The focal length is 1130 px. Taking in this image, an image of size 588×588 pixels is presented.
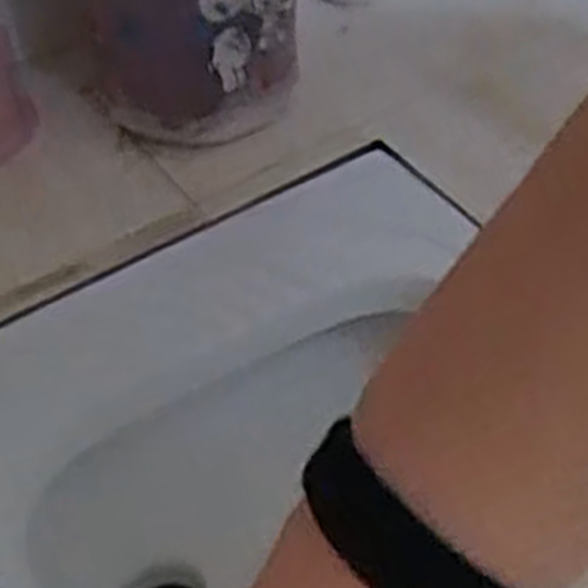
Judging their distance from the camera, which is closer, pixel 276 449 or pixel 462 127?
pixel 276 449

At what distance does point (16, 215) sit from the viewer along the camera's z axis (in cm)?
107.6

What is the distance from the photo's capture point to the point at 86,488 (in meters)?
0.99

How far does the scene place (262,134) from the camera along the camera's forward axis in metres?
1.12

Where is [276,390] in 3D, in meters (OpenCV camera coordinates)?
(-0.016, 0.087, 1.023)

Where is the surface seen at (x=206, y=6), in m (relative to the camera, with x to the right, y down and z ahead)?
(-0.079, -0.257, 1.009)

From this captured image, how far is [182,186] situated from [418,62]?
0.31 m

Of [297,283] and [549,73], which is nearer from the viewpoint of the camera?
[297,283]

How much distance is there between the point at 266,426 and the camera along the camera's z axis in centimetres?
103.0

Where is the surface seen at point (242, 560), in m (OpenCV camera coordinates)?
(-0.048, 0.249, 1.051)

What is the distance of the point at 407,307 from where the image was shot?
3.351ft

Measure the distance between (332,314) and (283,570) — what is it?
715 mm

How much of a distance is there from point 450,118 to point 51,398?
0.50 meters

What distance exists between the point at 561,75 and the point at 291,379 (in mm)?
456

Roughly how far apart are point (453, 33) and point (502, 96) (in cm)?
15.3

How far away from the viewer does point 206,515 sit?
1.03 m

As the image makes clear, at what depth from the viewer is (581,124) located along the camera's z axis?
0.868 feet

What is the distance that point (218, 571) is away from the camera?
41.19 inches

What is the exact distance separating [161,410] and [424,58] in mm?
514

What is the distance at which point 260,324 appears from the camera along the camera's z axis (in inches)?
39.04

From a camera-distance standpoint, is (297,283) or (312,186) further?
(312,186)
